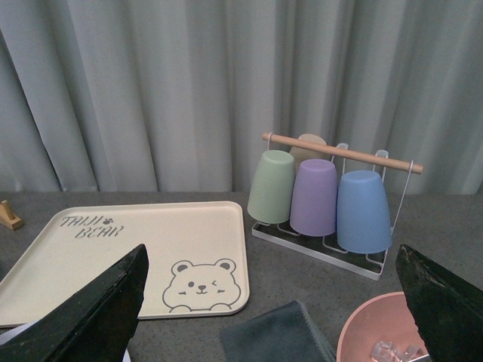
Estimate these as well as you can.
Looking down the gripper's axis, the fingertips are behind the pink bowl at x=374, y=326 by 13.2 cm.
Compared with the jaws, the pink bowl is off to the right.
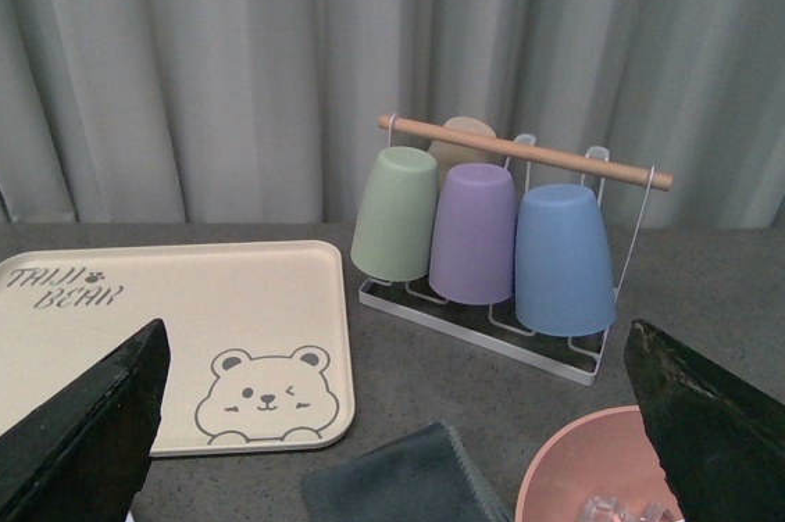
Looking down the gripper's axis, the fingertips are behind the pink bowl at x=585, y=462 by 13.4 cm.
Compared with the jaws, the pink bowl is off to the right.
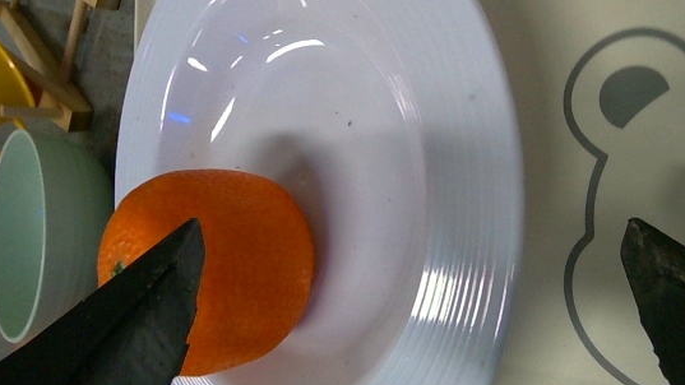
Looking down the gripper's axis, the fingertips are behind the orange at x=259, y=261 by 4.2 cm.
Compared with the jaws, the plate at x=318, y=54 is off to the left.
